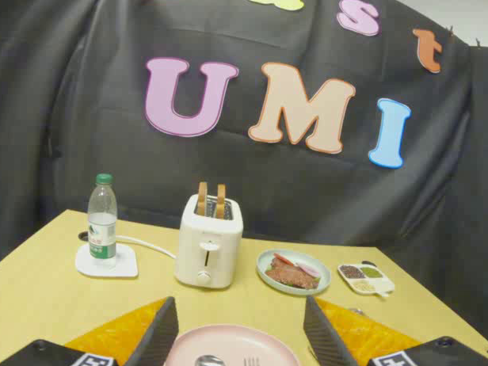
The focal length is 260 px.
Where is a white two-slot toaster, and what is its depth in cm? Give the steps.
Location: (208, 234)
Opposite edges: (179, 237), (238, 246)
Apparent span = sqrt((238 - 179)**2 + (246 - 237)**2) = 60 px
True span ~ 11.4 cm
Distance from the camera = focal length * true span / apparent span = 260 * 11.4 / 60 = 49.4 cm
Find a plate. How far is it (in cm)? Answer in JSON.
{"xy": [264, 263], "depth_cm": 64.6}
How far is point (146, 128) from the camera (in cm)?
77.8
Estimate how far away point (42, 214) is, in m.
0.77
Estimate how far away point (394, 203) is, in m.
0.92
